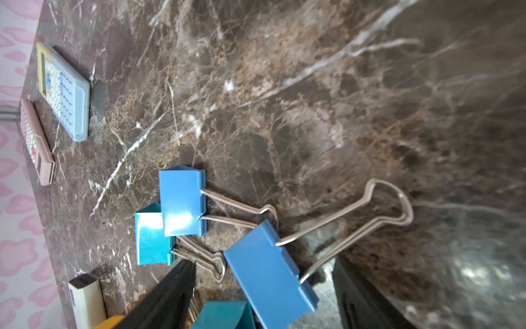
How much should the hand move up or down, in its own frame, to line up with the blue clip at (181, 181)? 14 millimeters up
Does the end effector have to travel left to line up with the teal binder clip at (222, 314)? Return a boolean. True
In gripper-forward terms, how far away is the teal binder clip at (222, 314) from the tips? 17 millimeters
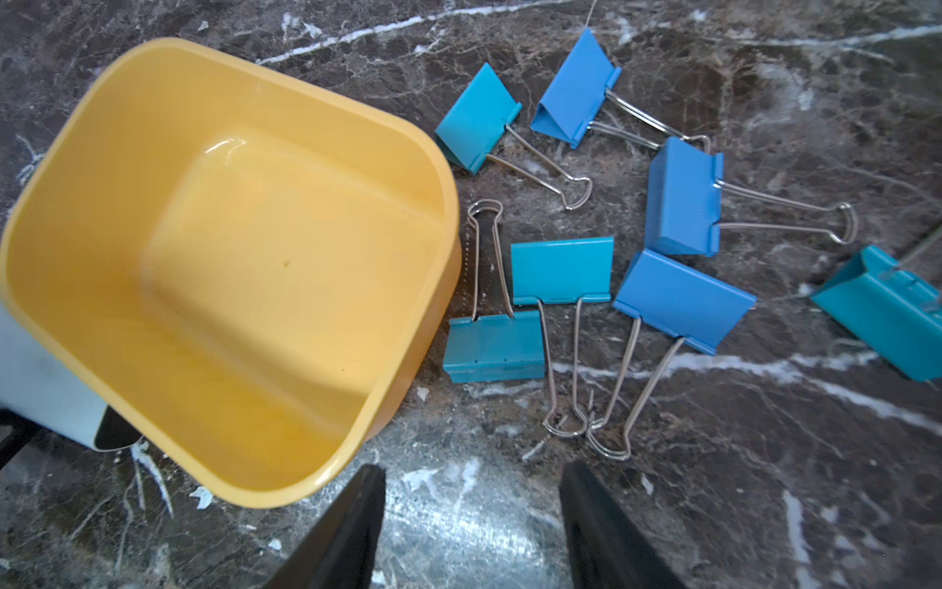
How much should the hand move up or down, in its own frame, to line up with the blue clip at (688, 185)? 60 millimeters up
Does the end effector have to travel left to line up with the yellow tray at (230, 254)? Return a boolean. True
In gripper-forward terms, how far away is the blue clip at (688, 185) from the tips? 109 millimeters
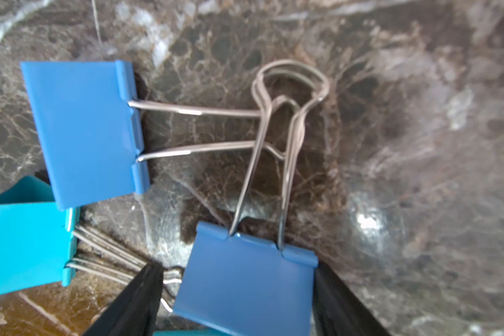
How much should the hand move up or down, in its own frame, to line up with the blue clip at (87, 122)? 59 millimeters up
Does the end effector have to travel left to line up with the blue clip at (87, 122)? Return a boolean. True
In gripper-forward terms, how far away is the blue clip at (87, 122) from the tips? 15 millimeters
